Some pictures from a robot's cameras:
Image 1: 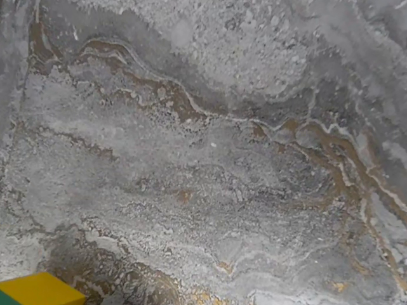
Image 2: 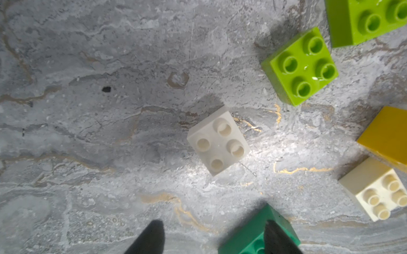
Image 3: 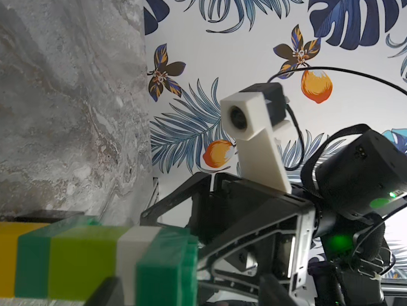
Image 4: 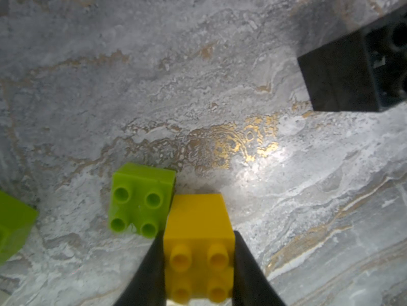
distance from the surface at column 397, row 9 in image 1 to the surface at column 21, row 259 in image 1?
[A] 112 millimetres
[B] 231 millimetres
[B]
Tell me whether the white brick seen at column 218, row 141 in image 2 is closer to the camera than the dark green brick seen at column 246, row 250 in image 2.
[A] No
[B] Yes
[B]
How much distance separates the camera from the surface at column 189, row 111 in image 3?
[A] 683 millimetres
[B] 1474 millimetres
[A]
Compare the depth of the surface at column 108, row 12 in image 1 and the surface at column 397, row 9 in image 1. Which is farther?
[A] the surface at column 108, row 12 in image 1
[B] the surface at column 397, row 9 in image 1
[A]
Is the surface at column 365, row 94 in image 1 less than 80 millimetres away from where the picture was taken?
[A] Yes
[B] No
[B]
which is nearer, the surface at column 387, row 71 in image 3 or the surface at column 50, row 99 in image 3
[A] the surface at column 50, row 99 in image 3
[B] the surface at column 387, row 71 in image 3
[A]
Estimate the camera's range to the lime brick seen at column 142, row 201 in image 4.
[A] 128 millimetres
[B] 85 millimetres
[B]
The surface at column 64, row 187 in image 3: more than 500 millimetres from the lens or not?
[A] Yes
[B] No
[B]
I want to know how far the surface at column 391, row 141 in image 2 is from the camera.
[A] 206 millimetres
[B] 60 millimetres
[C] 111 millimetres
[C]
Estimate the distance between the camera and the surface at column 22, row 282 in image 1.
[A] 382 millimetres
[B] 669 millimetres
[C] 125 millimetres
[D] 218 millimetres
[D]
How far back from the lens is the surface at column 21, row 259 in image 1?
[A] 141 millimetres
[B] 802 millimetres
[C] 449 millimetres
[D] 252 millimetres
[D]
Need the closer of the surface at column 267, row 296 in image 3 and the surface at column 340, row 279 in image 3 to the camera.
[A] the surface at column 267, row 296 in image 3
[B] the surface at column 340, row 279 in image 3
[A]
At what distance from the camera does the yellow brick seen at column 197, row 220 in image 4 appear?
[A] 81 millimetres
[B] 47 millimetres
[A]
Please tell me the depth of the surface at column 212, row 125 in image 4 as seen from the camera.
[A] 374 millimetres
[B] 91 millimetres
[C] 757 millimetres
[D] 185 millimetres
[B]
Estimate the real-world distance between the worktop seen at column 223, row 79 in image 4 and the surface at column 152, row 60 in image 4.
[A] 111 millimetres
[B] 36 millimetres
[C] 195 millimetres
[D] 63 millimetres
[B]
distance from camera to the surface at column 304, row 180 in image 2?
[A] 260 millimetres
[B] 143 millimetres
[B]
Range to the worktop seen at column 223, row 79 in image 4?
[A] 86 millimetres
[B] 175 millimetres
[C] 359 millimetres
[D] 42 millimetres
[A]
